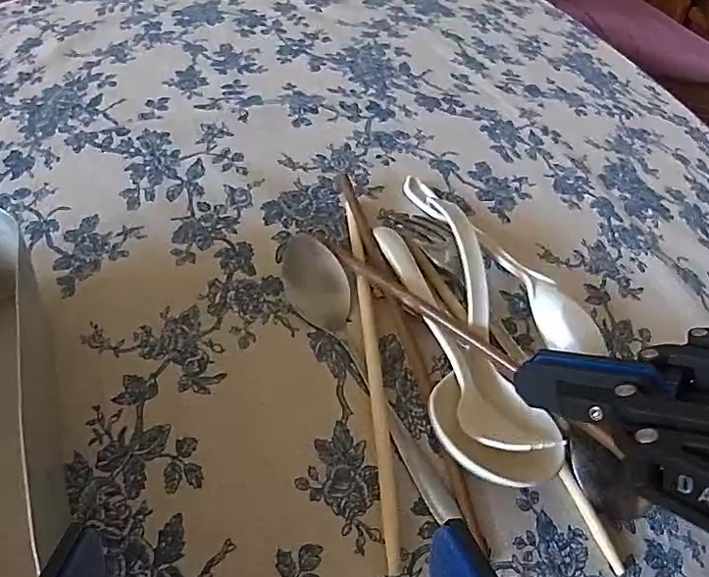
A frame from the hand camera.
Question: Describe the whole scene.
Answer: A pile of mixed utensils, including chopsticks, a metal spoon and white spoons, lies on a cream cloth with a blue floral pattern. A black and blue gripper reaches in from the right and seems to be holding a brown stick. Part of a pale container is visible at the left edge.

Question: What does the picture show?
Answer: A robotic gripper is at work over a jumble of chopsticks, spoons and other utensils on a blue floral cloth.

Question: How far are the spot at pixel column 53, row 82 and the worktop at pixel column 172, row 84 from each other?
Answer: 9.5 cm

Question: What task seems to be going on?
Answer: Picking up or sorting utensils

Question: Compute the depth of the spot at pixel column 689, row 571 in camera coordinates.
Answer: 20.2 cm

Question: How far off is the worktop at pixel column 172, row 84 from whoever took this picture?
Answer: 39.6 cm

